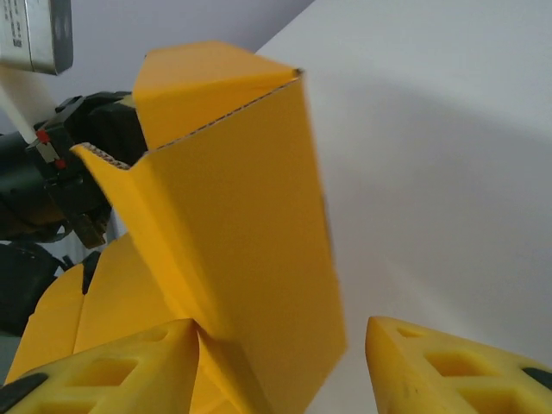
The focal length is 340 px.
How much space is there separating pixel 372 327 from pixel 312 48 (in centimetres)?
50.3

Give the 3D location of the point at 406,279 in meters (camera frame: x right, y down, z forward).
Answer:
(0.100, 0.056, 0.261)

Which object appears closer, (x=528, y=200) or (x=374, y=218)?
(x=528, y=200)

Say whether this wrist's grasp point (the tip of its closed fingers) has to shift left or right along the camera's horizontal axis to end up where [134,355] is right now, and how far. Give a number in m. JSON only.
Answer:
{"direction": "left", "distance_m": 0.032}

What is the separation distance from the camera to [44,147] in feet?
0.53

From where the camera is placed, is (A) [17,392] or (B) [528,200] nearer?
(A) [17,392]

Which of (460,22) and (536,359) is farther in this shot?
(460,22)

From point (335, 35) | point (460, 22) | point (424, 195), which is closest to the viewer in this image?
point (424, 195)

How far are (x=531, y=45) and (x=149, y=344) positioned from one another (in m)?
0.41

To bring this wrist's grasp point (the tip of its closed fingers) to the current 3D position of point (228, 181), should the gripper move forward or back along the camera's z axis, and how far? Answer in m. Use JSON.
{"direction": "back", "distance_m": 0.022}

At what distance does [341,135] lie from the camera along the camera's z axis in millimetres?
379

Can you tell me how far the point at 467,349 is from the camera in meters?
0.07

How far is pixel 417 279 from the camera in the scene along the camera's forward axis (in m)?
0.26

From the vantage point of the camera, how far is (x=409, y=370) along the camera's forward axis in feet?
0.22

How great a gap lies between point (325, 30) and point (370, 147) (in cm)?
27.3

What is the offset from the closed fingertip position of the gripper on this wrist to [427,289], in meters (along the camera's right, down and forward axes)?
(0.110, 0.026, 0.156)

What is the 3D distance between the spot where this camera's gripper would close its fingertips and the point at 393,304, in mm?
188

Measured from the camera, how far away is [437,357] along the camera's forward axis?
7.2 cm

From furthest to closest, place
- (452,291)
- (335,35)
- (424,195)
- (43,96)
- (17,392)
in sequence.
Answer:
1. (335,35)
2. (424,195)
3. (452,291)
4. (43,96)
5. (17,392)

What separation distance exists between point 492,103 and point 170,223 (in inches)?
13.38

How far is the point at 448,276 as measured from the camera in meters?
0.25

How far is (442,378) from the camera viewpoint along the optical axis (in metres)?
0.06

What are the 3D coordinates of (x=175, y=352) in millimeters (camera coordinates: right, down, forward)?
(-23, 33, 76)

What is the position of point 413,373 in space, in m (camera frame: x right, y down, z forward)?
(0.026, 0.032, 0.064)

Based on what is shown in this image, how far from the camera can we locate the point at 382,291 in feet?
0.87

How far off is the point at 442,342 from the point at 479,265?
199mm

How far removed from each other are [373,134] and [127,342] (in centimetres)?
32.9
